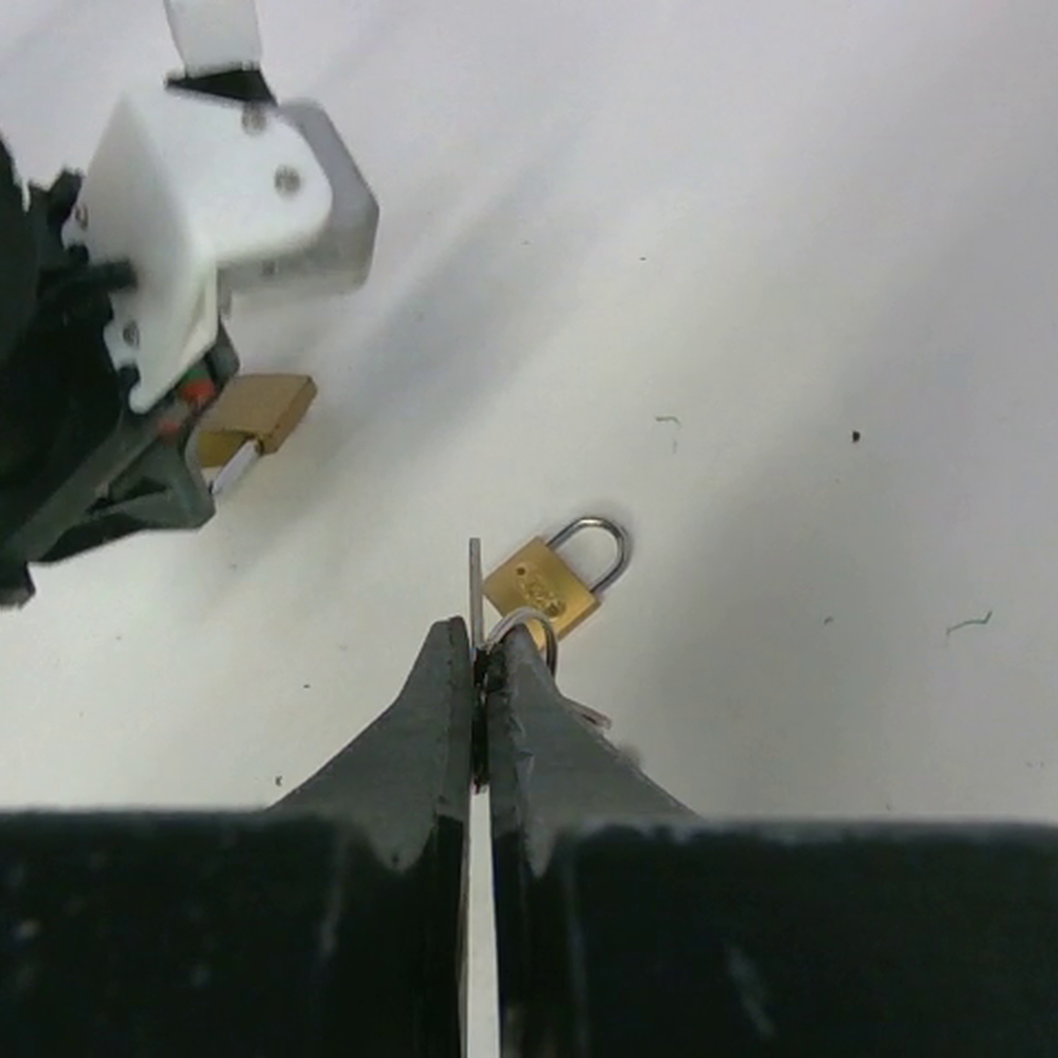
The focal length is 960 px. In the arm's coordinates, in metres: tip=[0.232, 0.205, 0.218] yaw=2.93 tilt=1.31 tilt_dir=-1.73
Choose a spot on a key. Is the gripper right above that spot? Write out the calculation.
Key: at (474, 578)
Where the gripper would land: (610, 813)
Offset right in the image ≈ -0.048 m
Offset up in the image ≈ 0.091 m
Image right, in the arm's axes = (cos(yaw), sin(yaw)) = (cos(2.93), sin(2.93)) = (-0.978, 0.210)
Image up, in the arm's axes = (-sin(yaw), cos(yaw)) = (-0.210, -0.978)
Move = offset right × image right + offset up × image up = -0.048 × (-0.978, 0.210) + 0.091 × (-0.210, -0.978) = (0.028, -0.099) m
Goal = tip + move = (0.232, 0.205) + (0.028, -0.099) = (0.260, 0.106) m
Distance to move = √(0.028² + (-0.099)²) = 0.103 m
Lined up (within 0.02 m)? 0.103 ≥ 0.02, so no
